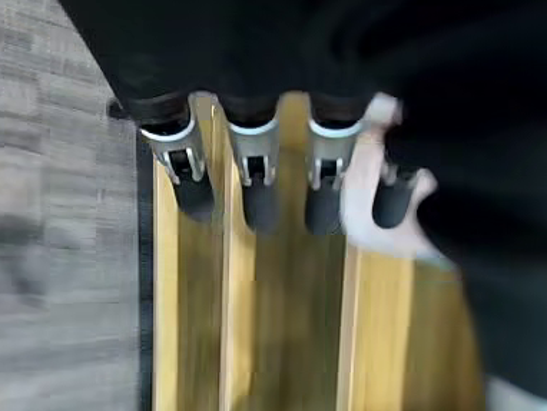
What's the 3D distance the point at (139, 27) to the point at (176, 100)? It's about 40 millimeters.
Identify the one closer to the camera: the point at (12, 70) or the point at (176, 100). The point at (176, 100) is closer to the camera.
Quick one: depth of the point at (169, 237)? It's 668 millimeters away.
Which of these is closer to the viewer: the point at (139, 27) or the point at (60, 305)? The point at (139, 27).
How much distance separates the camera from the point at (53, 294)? Somewhere near 664 millimeters.
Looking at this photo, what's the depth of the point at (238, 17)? 70 millimeters from the camera.
